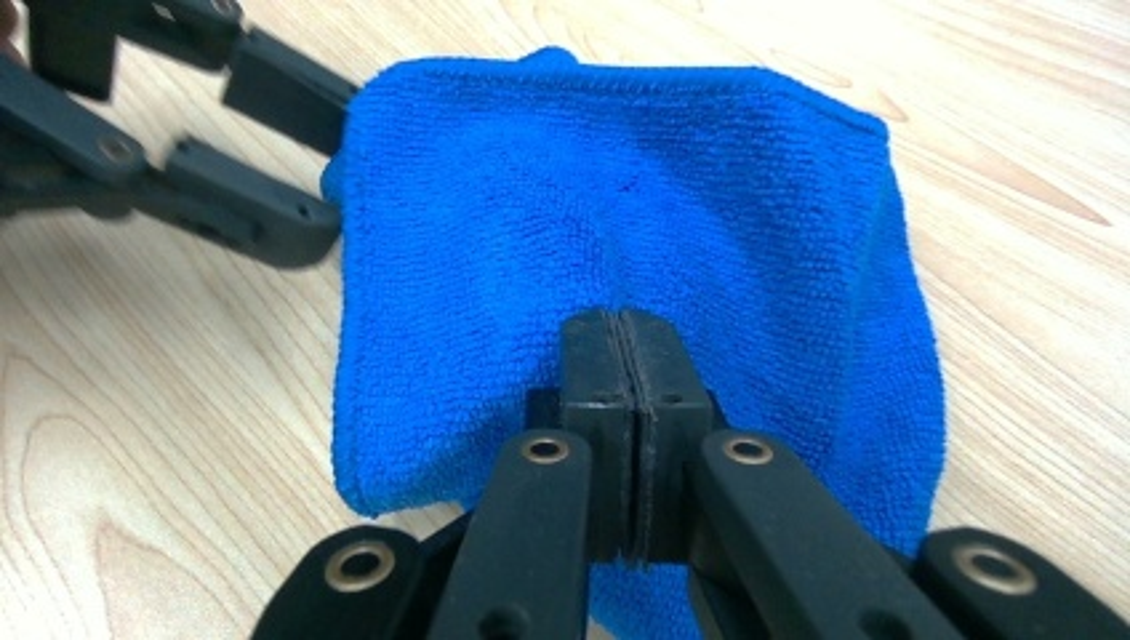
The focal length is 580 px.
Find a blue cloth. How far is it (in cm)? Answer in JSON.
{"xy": [555, 188], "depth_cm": 13.9}
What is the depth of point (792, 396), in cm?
12.6
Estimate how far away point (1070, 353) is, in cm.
16.7
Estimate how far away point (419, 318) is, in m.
0.126
